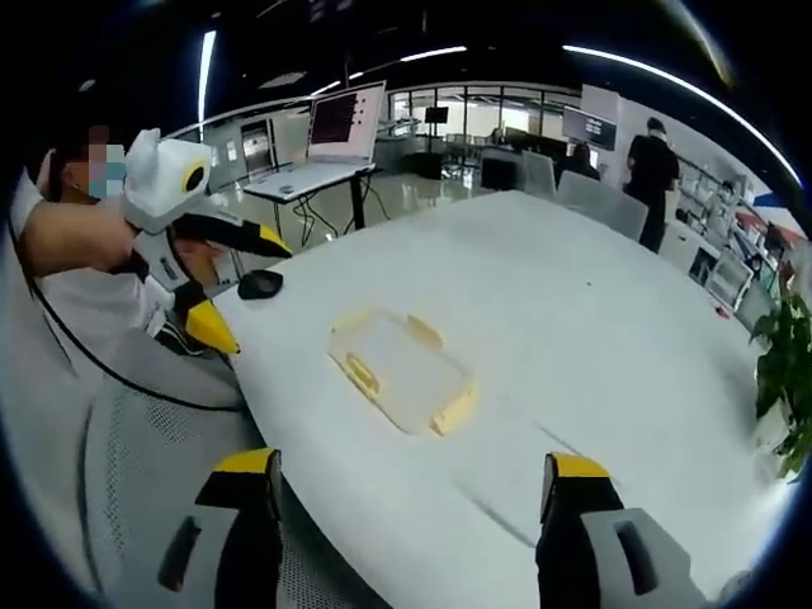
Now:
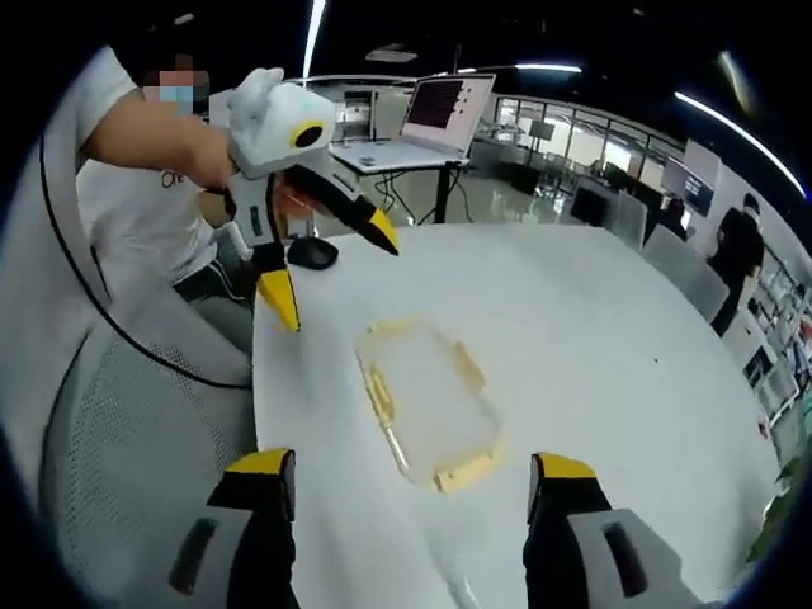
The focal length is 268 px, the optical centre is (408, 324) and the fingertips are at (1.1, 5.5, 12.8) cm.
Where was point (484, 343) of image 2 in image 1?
[432, 312]
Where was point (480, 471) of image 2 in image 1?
[465, 406]
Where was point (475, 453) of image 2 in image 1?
[456, 396]
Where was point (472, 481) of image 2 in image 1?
[462, 416]
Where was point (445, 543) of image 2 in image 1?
[461, 473]
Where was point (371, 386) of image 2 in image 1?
[351, 372]
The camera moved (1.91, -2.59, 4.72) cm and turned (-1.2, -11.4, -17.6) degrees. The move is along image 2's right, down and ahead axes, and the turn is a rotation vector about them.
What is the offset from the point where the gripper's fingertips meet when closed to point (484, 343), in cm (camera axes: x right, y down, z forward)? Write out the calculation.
Match in image 1: (432, 312)
Lens distortion: small
Without the rotation = (432, 312) rotated by (1.2, 11.4, 17.6) degrees = (490, 322)
Disparity in y = 322 − 343 = -21 px
Pixels from centre = 322 − 324 = -2 px
Depth = (focal length × move down − pixels from centre × move ahead) / disparity = (268 × (-2.59) − (-2) × 4.72) / (-21) = (-694.12 − (-9.44)) / (-21) = -684.68 / (-21) = 32.6 cm
Right of the camera ≈ 9.5 cm
Down from the camera ≈ 2.3 cm
Offset = (right, down, depth) − fingertips = (9.5, 2.3, 32.6) − (1.1, 5.5, 12.8) = (8.4, -3.2, 19.8) cm
Between the fingers? no
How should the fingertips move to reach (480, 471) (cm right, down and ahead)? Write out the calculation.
Match in image 1: (465, 406)
Lens distortion: too large to triangulate
Depth by eye ≈ 20.7 cm
Right of the camera ≈ 6.4 cm
Down from the camera ≈ 13.1 cm
Offset = (right, down, depth) − fingertips = (6.4, 13.1, 20.7) − (1.1, 5.5, 12.8) = (5.3, 7.6, 7.9) cm
Between the fingers? no
